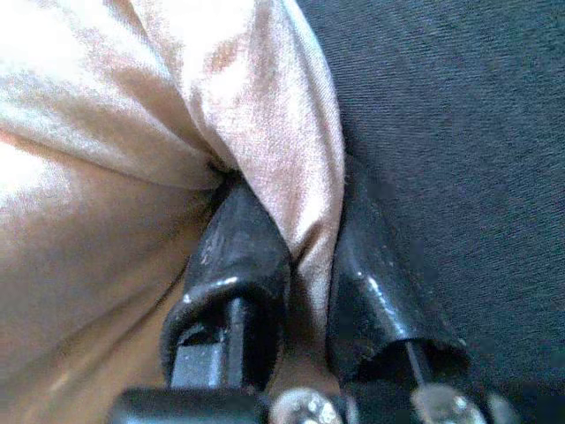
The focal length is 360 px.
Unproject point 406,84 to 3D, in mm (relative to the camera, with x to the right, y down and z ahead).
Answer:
(31, -31, 90)

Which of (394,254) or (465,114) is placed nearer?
(394,254)

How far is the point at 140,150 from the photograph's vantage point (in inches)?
2.53

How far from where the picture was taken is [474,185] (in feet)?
0.290

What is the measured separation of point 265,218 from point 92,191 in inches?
1.25

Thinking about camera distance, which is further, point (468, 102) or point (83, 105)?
point (468, 102)

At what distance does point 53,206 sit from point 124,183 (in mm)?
12

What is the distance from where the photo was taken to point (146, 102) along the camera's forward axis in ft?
0.208

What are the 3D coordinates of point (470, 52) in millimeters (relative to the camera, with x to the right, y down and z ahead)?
(46, -38, 87)

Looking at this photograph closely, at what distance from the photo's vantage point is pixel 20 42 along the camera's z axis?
0.064m

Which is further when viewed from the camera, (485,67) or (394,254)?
(485,67)

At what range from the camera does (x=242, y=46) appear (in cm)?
5.7

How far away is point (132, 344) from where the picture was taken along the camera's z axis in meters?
0.079

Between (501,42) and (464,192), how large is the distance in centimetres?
3.7

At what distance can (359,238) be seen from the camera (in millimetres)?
57

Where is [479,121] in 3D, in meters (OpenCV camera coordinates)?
(0.048, -0.021, 0.087)

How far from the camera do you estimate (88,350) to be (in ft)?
0.250

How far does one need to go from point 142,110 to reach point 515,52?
0.085m

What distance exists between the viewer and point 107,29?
0.064 metres

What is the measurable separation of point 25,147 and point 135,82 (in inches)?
0.88
